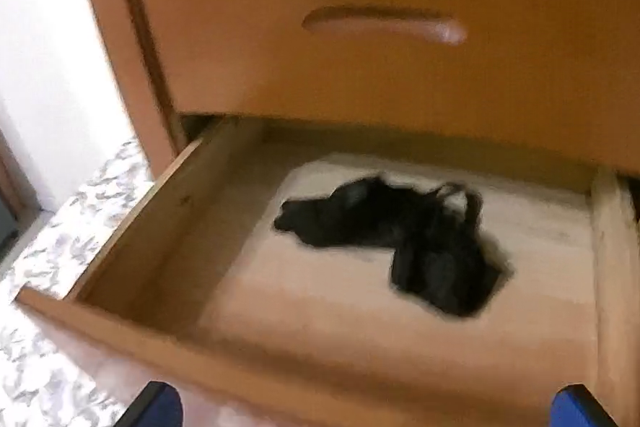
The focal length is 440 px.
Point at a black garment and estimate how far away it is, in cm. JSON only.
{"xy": [440, 265], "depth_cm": 30.3}
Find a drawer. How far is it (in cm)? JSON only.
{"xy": [412, 17], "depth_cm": 22.6}
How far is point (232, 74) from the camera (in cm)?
29.0
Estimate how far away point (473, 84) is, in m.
0.245
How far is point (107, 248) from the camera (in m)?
0.279
